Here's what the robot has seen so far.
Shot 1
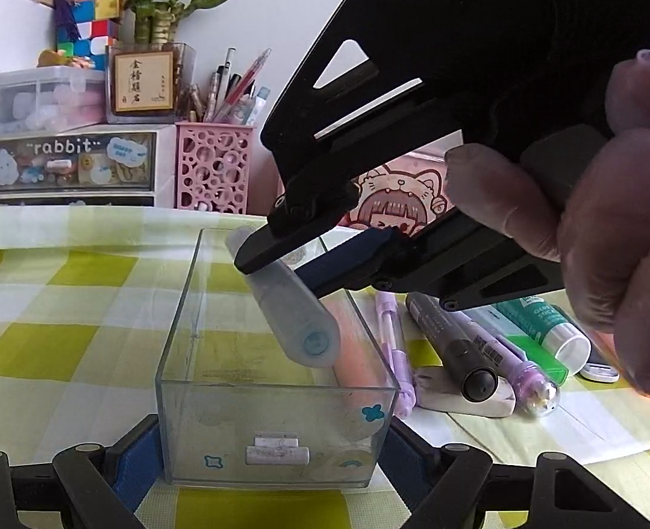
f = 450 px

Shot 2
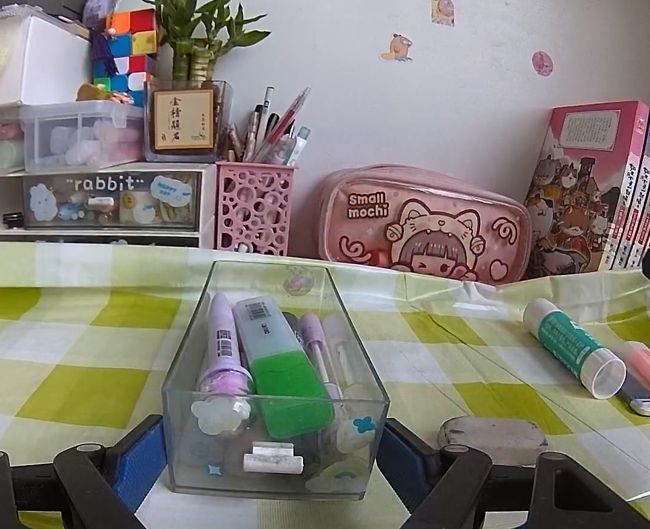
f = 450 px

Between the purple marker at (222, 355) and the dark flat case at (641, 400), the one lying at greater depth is the dark flat case.
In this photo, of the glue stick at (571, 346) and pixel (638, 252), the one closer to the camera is the glue stick at (571, 346).
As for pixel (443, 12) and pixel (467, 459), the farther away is pixel (443, 12).
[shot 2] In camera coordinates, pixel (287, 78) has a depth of 18.0 inches.
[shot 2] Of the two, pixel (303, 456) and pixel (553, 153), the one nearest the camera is pixel (303, 456).
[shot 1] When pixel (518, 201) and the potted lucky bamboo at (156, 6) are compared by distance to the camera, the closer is pixel (518, 201).
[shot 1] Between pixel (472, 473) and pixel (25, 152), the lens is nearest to pixel (472, 473).
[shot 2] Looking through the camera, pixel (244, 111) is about 18.0 inches away.
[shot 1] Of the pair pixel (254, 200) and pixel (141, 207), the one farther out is pixel (254, 200).
